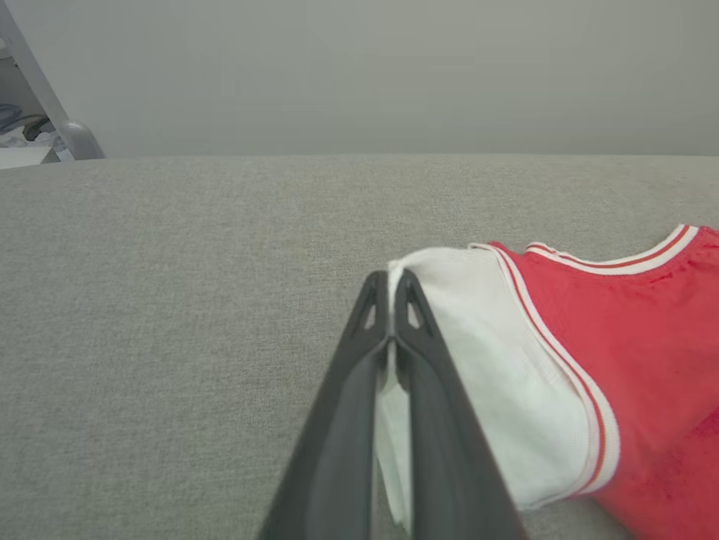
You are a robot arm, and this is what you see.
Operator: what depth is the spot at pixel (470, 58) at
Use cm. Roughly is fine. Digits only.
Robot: 46
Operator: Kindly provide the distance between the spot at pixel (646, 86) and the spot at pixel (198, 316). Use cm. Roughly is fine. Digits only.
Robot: 65
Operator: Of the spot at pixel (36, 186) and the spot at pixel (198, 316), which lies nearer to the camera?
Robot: spot at pixel (198, 316)
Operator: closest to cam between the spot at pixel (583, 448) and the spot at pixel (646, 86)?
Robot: spot at pixel (583, 448)
